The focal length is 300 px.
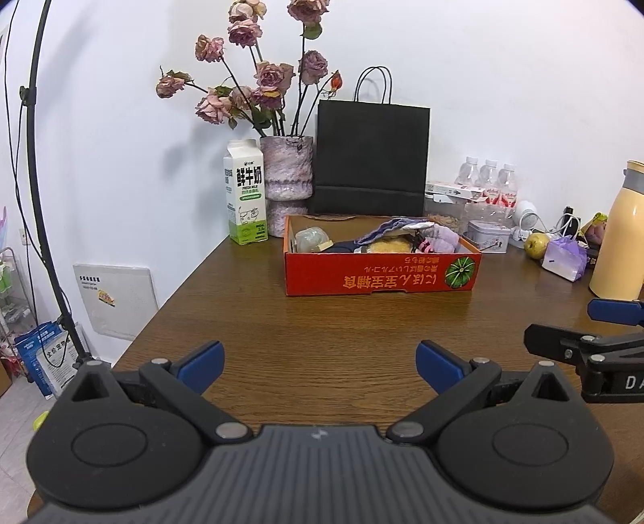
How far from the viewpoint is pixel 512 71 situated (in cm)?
58.0

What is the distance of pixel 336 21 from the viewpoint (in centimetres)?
57.7

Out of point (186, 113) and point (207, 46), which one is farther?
point (186, 113)

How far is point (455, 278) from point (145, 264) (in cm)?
91.8

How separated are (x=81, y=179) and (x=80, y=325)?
2.223ft

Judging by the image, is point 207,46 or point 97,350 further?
point 97,350

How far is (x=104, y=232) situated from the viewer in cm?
84.8

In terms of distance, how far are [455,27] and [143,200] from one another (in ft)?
3.432

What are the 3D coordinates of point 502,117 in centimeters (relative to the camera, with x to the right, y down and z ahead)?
(50.6, -41.9, 64.4)

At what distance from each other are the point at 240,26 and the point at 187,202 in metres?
0.535

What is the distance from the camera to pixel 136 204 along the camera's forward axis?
2.642ft

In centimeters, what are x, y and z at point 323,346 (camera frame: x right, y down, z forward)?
(0.3, 9.2, 34.7)

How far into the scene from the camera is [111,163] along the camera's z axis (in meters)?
0.751

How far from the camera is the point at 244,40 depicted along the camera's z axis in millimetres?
418

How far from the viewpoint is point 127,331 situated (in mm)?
1001

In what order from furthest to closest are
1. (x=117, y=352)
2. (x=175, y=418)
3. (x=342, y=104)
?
(x=117, y=352), (x=342, y=104), (x=175, y=418)

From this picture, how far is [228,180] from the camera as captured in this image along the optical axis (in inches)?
24.55
